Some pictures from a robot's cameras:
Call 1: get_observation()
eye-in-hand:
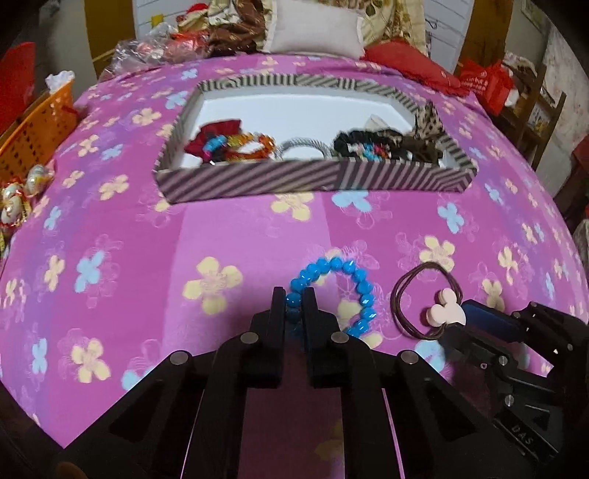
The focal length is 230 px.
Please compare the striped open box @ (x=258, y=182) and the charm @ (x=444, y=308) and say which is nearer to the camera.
The charm

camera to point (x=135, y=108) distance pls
30.1 centimetres

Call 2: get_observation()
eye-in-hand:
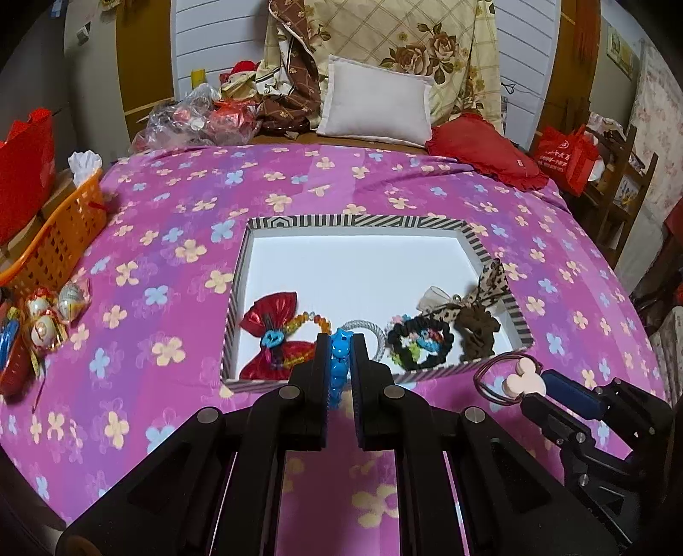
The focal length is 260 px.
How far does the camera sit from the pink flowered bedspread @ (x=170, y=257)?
32.7 centimetres

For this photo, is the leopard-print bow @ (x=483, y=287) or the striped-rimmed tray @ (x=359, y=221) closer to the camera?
The leopard-print bow

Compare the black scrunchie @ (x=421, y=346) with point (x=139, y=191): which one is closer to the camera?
The black scrunchie @ (x=421, y=346)

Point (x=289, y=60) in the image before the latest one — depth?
44.1 centimetres

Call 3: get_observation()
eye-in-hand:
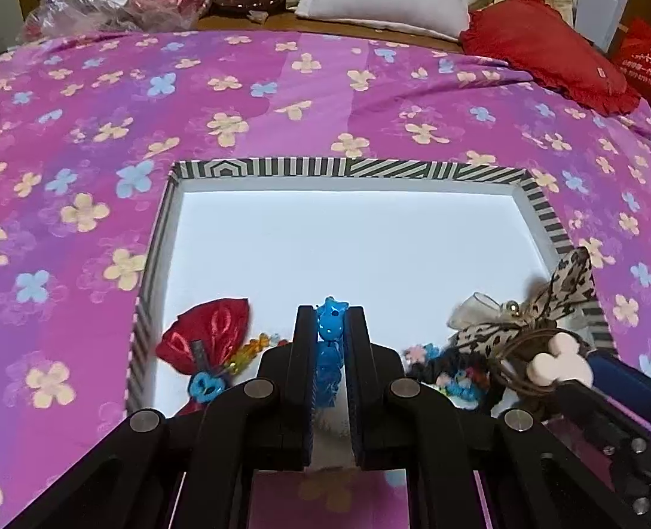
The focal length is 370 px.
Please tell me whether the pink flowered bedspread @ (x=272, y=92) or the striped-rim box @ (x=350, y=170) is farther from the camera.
The pink flowered bedspread

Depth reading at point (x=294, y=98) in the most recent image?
39.8 centimetres

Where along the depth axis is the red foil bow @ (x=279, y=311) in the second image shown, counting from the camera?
26.7 centimetres

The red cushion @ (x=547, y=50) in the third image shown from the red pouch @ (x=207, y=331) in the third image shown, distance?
77.2 centimetres

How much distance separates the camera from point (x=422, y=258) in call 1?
16.4 centimetres

